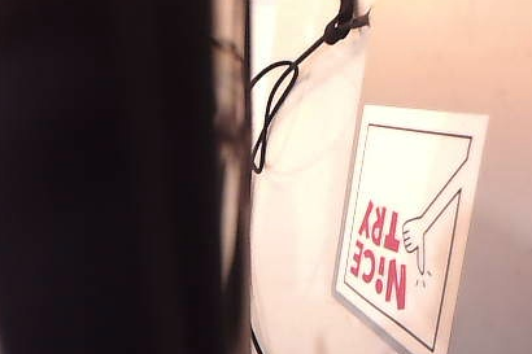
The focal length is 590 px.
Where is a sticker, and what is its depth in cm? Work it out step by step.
Pixel: (418, 157)
Edges: (386, 335), (426, 110)
Apparent size = sqrt((426 - 386)^2 + (335 - 110)^2) = 229 px
Actual size ≈ 9.2 cm
Distance = focal length * actual size / apparent size = 590 * 9.2 / 229 = 23.7 cm
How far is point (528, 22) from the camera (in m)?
0.181
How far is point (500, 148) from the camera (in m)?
0.187
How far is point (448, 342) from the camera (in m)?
0.202
